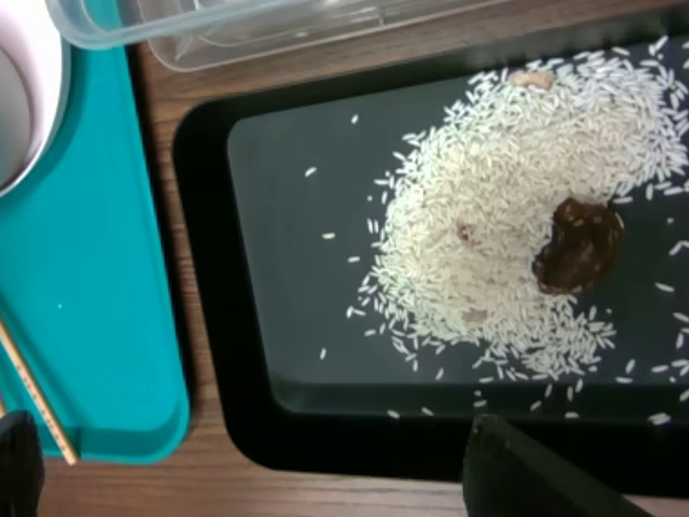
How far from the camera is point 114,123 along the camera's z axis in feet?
1.030

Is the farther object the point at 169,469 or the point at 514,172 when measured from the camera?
the point at 169,469

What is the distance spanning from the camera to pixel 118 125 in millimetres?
313

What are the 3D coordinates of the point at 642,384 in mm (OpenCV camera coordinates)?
(130, 55, 286)

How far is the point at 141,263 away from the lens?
13.14 inches

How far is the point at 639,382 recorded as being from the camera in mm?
286

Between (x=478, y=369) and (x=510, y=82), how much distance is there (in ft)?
0.446

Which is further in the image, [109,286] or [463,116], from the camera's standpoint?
[109,286]

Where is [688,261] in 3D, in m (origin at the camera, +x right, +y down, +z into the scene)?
(0.140, 0.001, 0.268)

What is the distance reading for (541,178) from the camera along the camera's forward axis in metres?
0.269

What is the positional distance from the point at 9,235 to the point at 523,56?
0.314m

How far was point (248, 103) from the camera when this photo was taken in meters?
0.289

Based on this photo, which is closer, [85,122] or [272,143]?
[272,143]

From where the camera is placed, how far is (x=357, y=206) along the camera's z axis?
0.294m

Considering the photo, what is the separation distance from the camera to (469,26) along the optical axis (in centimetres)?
26.3

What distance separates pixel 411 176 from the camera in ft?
0.931

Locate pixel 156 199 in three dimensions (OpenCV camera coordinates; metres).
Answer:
(-0.106, -0.033, 0.318)

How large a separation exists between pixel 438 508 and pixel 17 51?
0.347 meters

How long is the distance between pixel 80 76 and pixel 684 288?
0.315m

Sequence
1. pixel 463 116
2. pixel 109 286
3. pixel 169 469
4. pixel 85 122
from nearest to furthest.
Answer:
pixel 463 116
pixel 85 122
pixel 109 286
pixel 169 469

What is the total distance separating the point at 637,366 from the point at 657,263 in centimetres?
4.8

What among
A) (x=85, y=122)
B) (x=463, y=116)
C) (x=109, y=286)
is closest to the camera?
(x=463, y=116)

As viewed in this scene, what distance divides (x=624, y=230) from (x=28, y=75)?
317 mm
